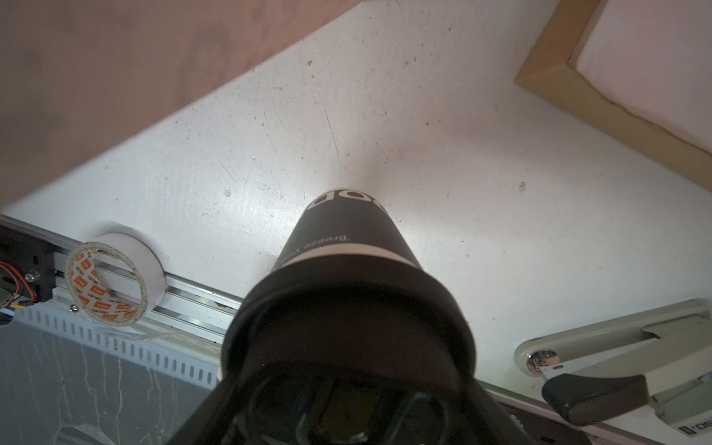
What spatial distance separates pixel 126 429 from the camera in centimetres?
34.8

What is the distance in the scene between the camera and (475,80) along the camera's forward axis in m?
0.207

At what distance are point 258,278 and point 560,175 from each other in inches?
11.22

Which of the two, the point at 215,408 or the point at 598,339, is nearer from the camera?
the point at 215,408

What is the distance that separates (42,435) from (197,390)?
0.288 meters

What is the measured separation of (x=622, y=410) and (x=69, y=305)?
0.551 meters

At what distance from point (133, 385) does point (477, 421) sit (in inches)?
16.81

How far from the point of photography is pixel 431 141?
221 millimetres

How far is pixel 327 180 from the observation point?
236mm

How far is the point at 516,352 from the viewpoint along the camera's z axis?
0.886ft

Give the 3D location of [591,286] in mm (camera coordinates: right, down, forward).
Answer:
(210, 54, 248)

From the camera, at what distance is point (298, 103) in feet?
0.720

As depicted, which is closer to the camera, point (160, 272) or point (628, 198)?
point (628, 198)

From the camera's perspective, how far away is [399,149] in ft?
0.738

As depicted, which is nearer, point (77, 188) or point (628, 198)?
point (628, 198)

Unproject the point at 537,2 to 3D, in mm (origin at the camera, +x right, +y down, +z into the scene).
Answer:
(126, -143, 192)

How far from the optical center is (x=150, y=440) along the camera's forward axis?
35.0 centimetres

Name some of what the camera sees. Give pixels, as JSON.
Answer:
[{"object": "black cup", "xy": [344, 237]}]
